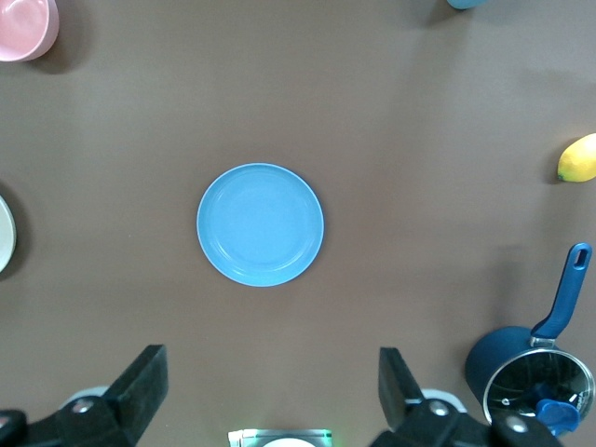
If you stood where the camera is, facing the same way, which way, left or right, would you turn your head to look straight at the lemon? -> right
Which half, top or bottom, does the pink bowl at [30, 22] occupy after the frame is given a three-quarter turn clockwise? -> bottom
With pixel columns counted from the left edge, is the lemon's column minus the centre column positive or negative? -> positive
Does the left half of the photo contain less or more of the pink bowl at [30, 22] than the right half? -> more
